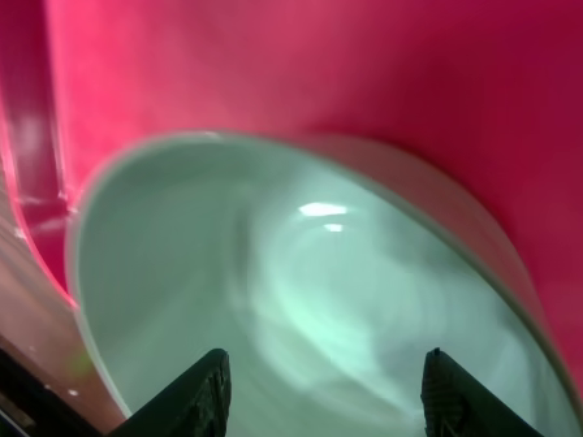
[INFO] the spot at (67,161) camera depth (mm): 183
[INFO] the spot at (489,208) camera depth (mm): 98
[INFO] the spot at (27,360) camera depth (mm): 306
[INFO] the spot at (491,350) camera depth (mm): 113
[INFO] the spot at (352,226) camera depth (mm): 122
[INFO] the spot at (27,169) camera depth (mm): 178
